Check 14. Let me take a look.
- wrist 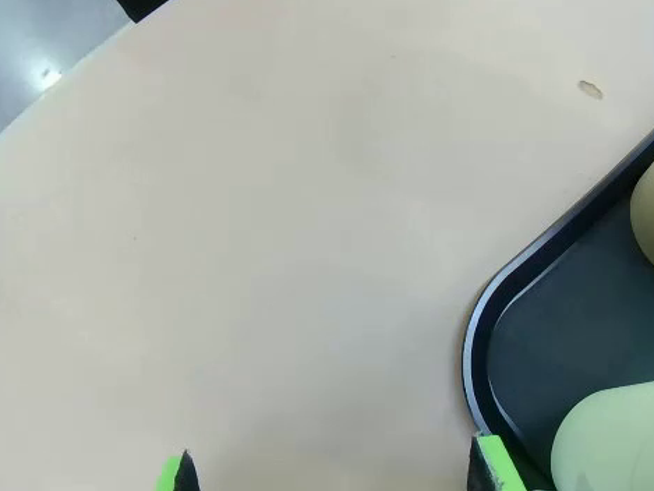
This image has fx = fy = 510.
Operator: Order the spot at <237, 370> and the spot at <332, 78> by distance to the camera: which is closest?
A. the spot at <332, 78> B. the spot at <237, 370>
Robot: B. the spot at <237, 370>
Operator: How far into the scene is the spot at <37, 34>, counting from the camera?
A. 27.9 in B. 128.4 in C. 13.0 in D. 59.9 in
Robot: D. 59.9 in
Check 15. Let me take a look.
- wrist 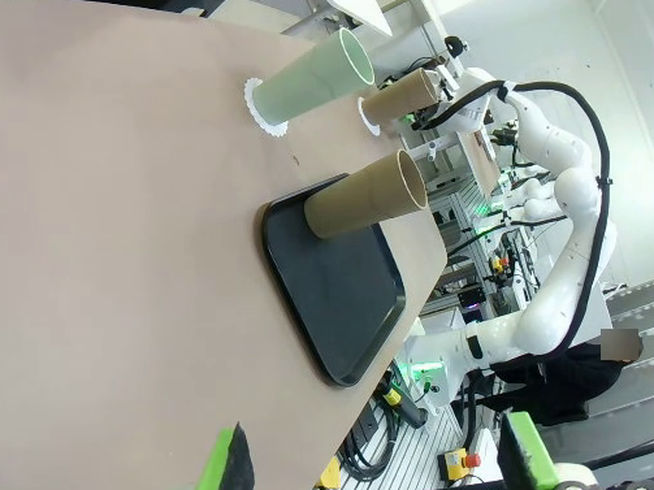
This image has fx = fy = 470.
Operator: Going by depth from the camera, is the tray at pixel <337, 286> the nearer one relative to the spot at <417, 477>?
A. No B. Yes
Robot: B. Yes
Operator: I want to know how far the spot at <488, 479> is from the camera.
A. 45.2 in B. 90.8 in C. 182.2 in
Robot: A. 45.2 in
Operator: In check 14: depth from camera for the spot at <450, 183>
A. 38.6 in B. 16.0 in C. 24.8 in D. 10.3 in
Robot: D. 10.3 in
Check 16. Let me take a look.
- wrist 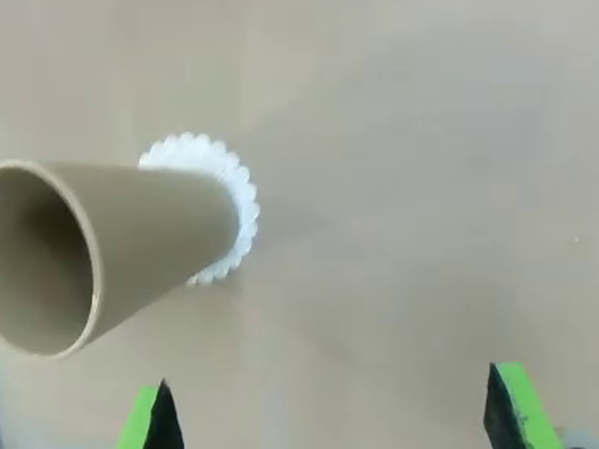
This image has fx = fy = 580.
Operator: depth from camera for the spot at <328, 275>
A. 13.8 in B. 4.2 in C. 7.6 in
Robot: A. 13.8 in
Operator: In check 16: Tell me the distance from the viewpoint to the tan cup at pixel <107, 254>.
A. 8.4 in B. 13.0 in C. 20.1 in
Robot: A. 8.4 in
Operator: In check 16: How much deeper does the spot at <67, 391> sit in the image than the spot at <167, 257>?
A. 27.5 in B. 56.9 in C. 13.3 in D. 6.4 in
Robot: D. 6.4 in
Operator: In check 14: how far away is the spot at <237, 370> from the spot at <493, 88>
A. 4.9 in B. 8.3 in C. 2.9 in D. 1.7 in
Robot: B. 8.3 in
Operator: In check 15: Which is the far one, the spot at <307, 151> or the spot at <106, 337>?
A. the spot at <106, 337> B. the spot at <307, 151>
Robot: B. the spot at <307, 151>
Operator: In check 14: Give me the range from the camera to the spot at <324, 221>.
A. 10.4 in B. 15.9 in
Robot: A. 10.4 in
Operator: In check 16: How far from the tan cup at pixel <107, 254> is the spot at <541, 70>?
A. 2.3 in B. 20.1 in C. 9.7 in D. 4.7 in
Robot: C. 9.7 in
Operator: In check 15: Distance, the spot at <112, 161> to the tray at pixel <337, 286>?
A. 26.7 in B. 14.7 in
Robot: B. 14.7 in
